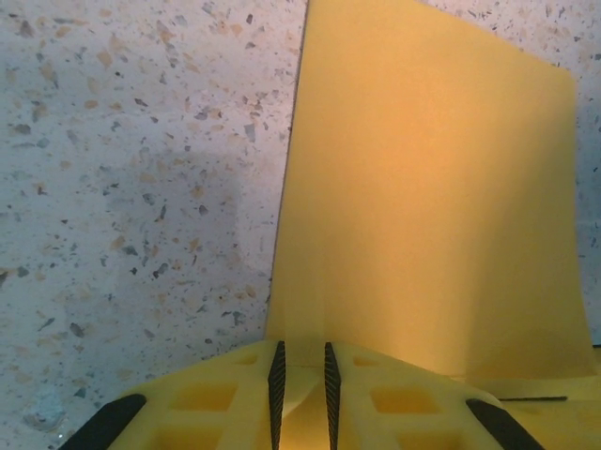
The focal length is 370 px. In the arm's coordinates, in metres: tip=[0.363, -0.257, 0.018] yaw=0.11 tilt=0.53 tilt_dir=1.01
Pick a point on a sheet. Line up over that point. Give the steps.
Sheet: pixel (423, 187)
Spot straight below the gripper: (297, 348)
Gap right in the image ≈ 0.038 m
Gap up in the image ≈ 0.044 m
Image right, in the arm's axes = (cos(yaw), sin(yaw)) = (cos(0.11), sin(0.11)) = (0.994, 0.110)
Image up, in the arm's axes = (-sin(yaw), cos(yaw)) = (-0.110, 0.994)
Move = gap right × image right + gap up × image up = 0.038 × (0.994, 0.110) + 0.044 × (-0.110, 0.994) = (0.033, 0.048) m
Target = tip + move = (0.363, -0.257) + (0.033, 0.048) = (0.396, -0.209) m
Length of the move = √(0.033² + 0.048²) = 0.058 m
Lined up already (within 0.02 m)? 0.058 ≥ 0.02, so no
